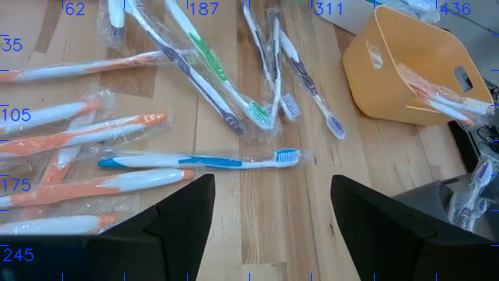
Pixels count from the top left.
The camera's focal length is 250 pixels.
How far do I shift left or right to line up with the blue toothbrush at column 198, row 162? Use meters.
Best guess: 0.056 metres left.

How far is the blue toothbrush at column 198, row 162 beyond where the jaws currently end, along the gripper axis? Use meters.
Around 0.109 metres forward.

